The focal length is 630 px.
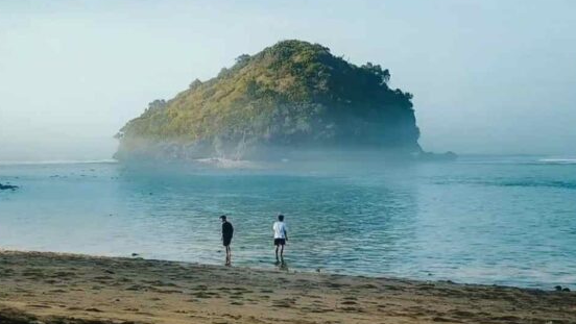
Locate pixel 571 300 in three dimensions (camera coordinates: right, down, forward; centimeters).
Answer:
(781, 383, 1771)

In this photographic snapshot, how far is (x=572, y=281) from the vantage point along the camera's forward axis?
76.9 ft

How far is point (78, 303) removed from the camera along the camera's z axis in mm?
12644

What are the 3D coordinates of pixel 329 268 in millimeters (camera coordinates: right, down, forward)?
(1660, 4302, 25568)

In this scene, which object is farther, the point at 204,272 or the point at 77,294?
the point at 204,272

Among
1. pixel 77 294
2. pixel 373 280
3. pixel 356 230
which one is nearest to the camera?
pixel 77 294

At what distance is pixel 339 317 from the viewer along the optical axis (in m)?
13.1

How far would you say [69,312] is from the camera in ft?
34.4

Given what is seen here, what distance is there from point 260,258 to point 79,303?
1534cm

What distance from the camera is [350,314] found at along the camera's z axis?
13675 mm

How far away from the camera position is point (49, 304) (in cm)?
1185

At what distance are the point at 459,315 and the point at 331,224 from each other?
2882cm

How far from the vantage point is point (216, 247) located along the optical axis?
31.6m

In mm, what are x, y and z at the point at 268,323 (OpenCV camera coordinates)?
(-352, 2928, 11418)

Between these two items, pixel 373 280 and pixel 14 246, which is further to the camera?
pixel 14 246

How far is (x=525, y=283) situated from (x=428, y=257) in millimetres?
6851

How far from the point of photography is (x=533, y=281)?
23.3m

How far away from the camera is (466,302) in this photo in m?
16.6

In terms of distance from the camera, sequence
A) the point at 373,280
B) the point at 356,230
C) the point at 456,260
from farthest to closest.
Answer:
the point at 356,230
the point at 456,260
the point at 373,280

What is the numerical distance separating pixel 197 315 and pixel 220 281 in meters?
6.71

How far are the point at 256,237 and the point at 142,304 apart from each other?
22579 millimetres

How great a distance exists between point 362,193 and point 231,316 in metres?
67.8

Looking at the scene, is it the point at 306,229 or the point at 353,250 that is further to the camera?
the point at 306,229
